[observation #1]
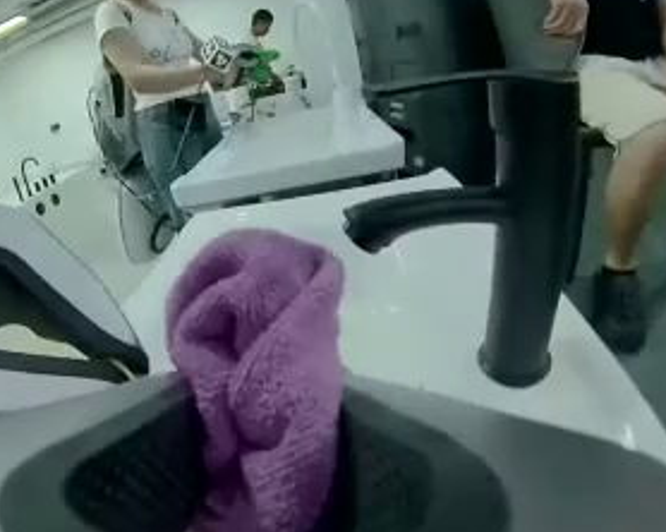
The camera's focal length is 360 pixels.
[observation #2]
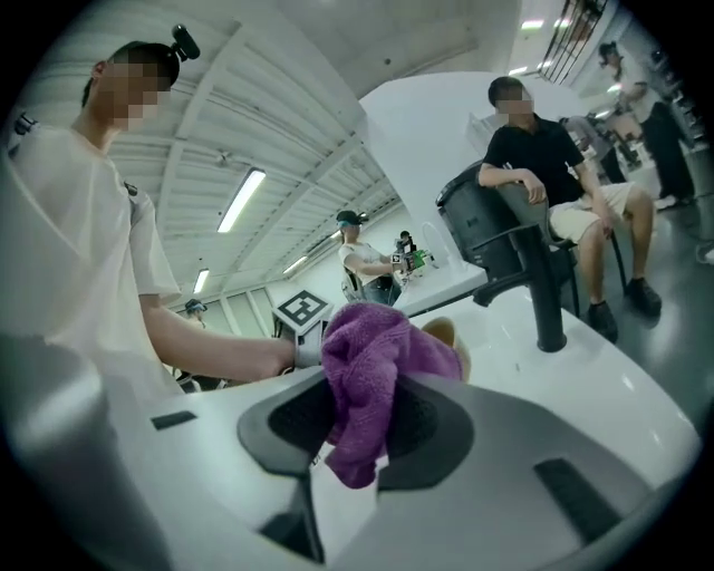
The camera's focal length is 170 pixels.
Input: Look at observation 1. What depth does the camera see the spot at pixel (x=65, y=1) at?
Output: The camera is 2489 mm from the spot at pixel (x=65, y=1).
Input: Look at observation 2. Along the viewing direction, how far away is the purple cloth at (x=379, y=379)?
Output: Looks like 71 mm.
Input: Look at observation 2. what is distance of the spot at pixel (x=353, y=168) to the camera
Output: About 2449 mm.
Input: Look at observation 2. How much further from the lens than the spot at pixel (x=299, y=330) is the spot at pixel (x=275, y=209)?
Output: My estimate is 2250 mm.
